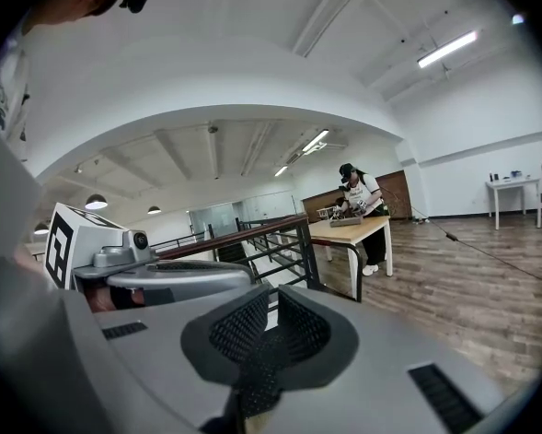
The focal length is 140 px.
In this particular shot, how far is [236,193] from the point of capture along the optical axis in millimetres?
6893

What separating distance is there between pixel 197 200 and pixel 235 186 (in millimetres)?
2000

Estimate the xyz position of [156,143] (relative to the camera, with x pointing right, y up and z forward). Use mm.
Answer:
(-3190, 2082, 2982)

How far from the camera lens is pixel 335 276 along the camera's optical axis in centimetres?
183.6

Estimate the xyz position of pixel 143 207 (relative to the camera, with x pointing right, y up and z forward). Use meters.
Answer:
(-6.266, 0.472, 5.378)

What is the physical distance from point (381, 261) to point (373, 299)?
726 mm

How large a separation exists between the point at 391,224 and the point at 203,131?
593.0 centimetres

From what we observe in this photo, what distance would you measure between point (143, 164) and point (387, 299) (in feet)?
21.932

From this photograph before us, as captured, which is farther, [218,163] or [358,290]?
[218,163]

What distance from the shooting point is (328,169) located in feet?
17.652

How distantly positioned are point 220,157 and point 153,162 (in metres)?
2.445

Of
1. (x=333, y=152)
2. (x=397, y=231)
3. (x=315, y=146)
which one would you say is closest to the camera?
(x=397, y=231)

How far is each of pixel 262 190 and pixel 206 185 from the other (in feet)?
9.276

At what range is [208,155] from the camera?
468.6cm

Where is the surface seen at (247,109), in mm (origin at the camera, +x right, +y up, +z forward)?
(-226, 1078, 1183)

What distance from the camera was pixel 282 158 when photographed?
19.498ft

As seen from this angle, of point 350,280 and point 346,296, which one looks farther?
point 350,280

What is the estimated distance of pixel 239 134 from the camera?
12.368 feet

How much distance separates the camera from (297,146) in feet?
16.047

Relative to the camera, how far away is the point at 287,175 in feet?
24.141

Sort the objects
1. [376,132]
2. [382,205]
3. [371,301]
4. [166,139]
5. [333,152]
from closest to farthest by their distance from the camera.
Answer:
[371,301] < [382,205] < [376,132] < [166,139] < [333,152]

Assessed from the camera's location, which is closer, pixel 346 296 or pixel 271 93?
pixel 346 296

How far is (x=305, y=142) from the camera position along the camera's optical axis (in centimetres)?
457.3
